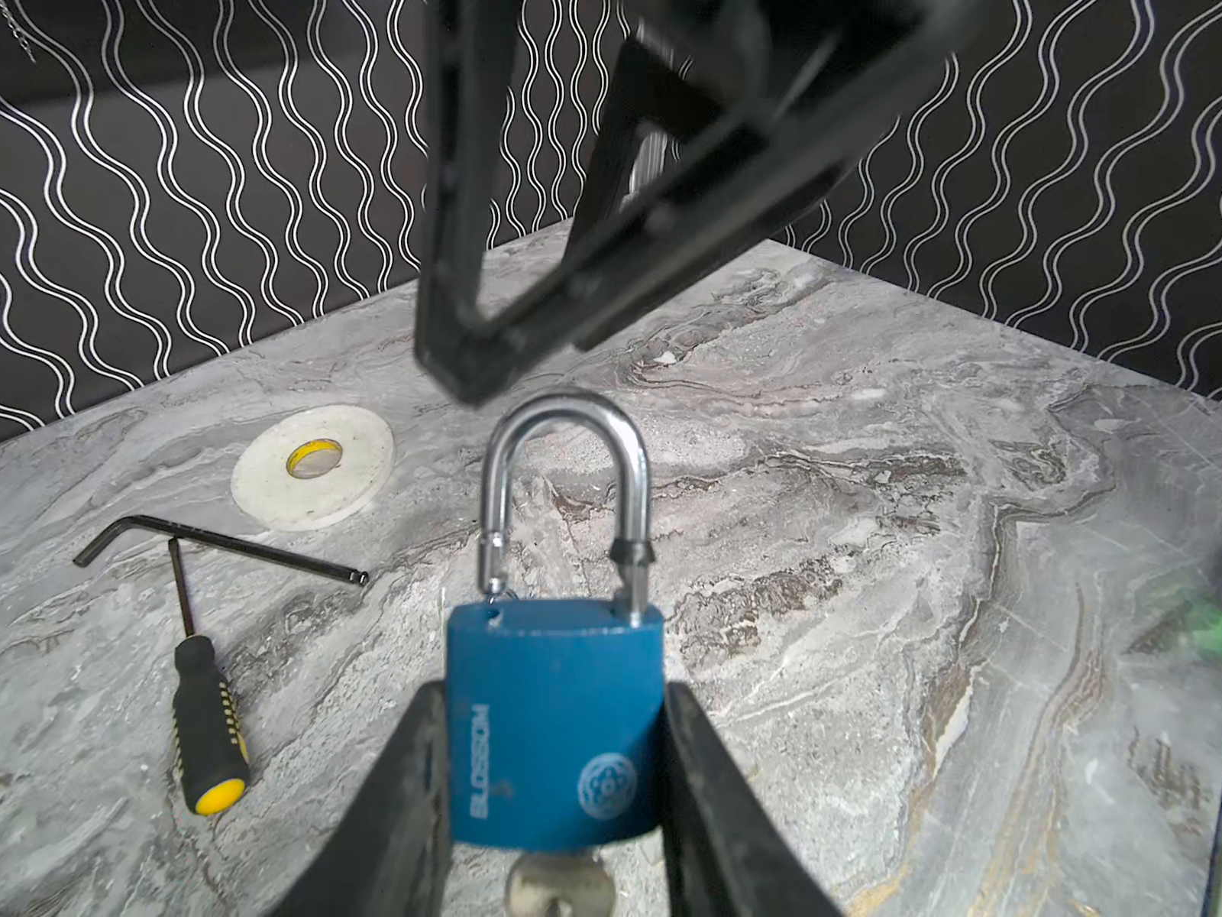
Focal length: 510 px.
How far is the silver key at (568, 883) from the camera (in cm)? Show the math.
Actual size: about 1.8 cm
Edge pixels: (505, 883), (614, 883)
Size in pixels = 614 - 505 = 109 px
Depth = focal length * actual size / size in pixels = 510 * 1.8 / 109 = 8.4 cm
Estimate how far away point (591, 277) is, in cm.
7.4
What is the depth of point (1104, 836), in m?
0.23
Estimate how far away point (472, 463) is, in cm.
40.8
